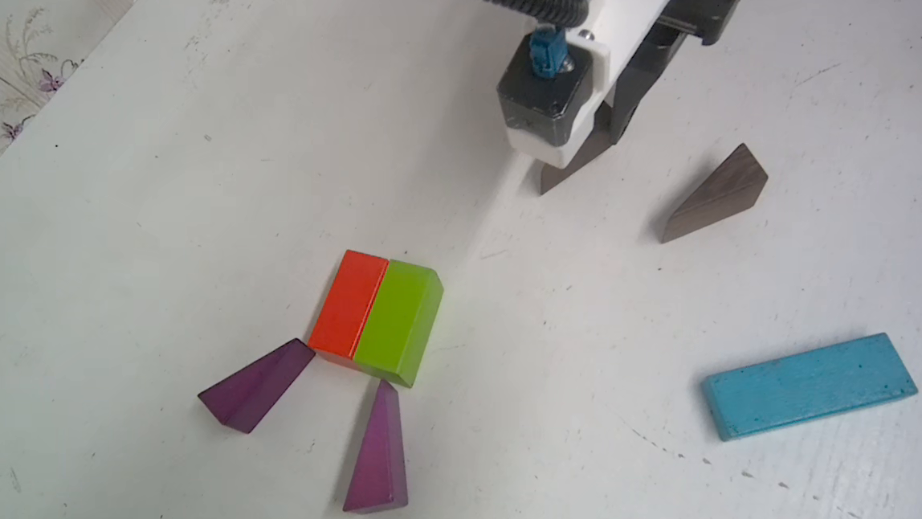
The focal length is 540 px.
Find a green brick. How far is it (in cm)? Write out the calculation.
Position in the image: (400, 321)
Edge pixels: (381, 377), (419, 267)
Span in the image = sqrt((419 - 381)^2 + (377 - 267)^2) = 116 px
Real span: about 6.1 cm
Depth = focal length * real span / span in the image = 540 * 6.1 / 116 = 28.4 cm
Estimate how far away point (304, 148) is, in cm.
40.8
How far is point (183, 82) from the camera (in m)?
0.47
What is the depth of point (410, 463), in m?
0.30
